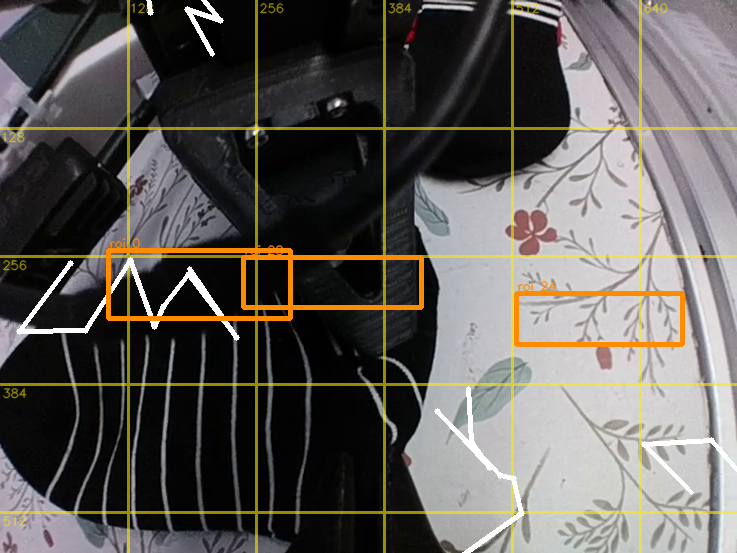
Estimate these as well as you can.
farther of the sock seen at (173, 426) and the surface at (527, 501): sock seen at (173, 426)
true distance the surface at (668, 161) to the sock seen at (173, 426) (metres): 0.218
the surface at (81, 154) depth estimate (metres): 0.084
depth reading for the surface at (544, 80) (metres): 0.149
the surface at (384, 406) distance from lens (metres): 0.100
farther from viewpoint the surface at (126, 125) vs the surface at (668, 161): surface at (668, 161)
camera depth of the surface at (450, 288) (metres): 0.122
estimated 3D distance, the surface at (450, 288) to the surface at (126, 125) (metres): 0.113
